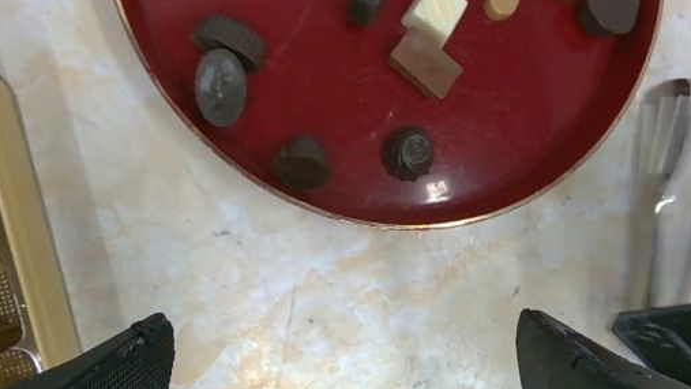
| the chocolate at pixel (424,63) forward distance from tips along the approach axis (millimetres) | 193 |
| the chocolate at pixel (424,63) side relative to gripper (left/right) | right |
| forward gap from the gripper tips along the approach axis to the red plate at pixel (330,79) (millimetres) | 193 |
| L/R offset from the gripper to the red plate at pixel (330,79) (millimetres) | left 8 |
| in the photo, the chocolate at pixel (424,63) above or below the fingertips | above |
